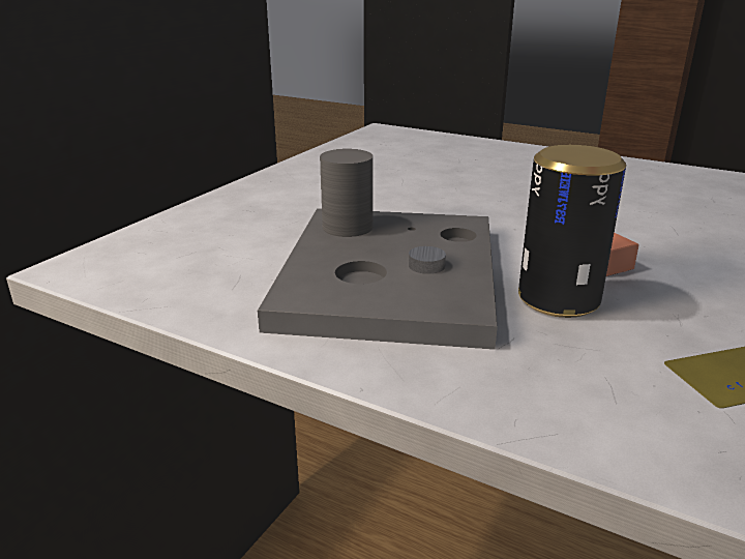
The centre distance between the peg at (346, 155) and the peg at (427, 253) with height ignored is 11.1 cm.
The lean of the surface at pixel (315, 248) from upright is 90°.
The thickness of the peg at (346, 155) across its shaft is 4.9 cm.
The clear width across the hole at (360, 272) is 4.3 cm.
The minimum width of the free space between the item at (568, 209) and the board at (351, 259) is 2.2 cm.
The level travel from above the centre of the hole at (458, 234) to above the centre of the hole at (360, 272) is 12.0 cm.
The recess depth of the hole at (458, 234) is 1.0 cm.
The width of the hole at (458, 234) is 3.4 cm.
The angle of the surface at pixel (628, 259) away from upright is 0°.
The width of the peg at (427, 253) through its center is 3.1 cm.
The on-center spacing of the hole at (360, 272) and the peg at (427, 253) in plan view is 5.7 cm.
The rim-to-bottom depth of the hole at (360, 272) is 1.0 cm.
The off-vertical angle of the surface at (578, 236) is 0°.
